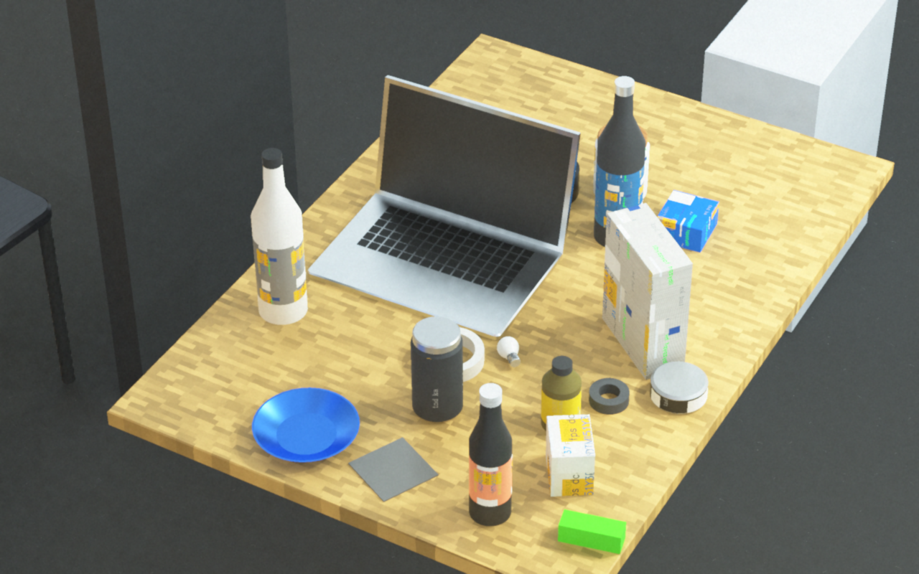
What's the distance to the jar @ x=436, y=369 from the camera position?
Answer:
Roughly 3.30 m.
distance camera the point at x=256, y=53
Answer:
Roughly 4.67 m.
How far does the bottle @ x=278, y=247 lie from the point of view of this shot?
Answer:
Roughly 3.44 m.
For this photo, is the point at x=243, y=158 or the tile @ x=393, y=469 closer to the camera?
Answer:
The tile @ x=393, y=469.
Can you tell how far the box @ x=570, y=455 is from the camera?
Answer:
Roughly 3.21 m.
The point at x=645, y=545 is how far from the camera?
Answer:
Roughly 4.44 m.
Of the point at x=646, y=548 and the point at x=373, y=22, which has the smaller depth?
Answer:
The point at x=646, y=548.
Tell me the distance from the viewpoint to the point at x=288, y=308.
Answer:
Roughly 3.52 m.
